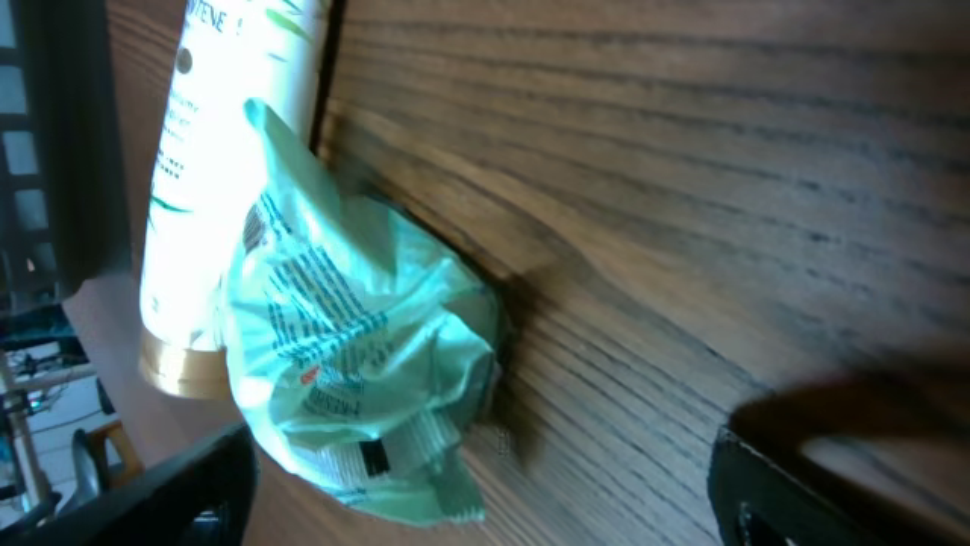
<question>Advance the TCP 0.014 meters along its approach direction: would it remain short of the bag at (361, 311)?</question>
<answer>yep</answer>
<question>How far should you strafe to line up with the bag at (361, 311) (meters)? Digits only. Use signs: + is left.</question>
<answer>+0.028</answer>
